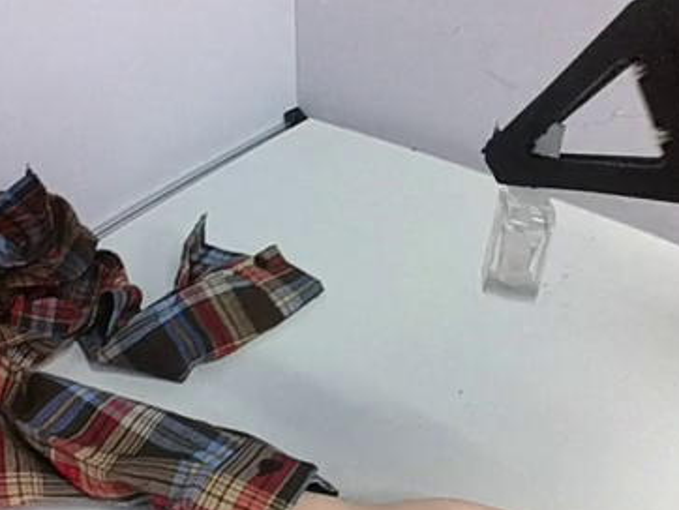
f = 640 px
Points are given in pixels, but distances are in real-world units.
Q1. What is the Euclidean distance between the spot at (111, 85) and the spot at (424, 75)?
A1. 14.7 inches

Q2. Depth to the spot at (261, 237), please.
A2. 25.2 inches

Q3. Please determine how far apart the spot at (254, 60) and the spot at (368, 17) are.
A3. 6.3 inches

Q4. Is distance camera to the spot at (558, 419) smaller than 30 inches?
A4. Yes

